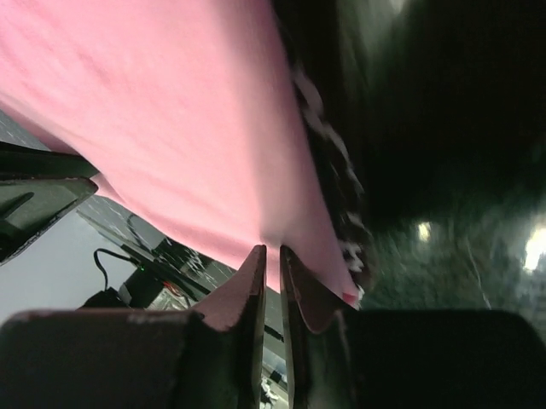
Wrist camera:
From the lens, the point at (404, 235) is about 0.096 m away.
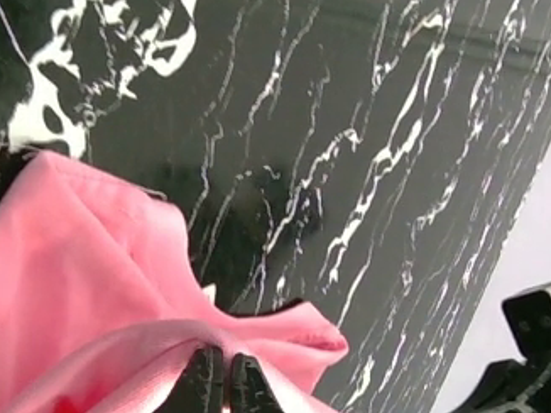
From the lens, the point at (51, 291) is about 0.190 m away.
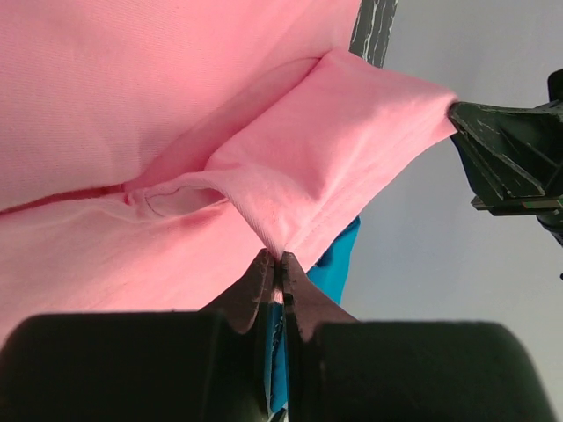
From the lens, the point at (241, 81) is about 0.171 m away.
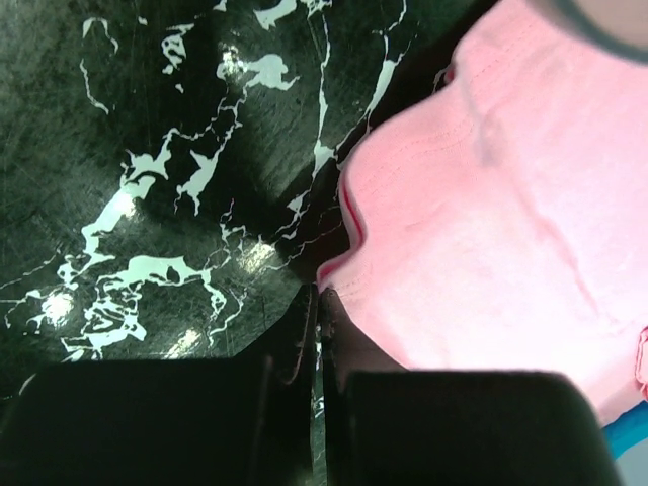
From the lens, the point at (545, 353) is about 0.326 m away.
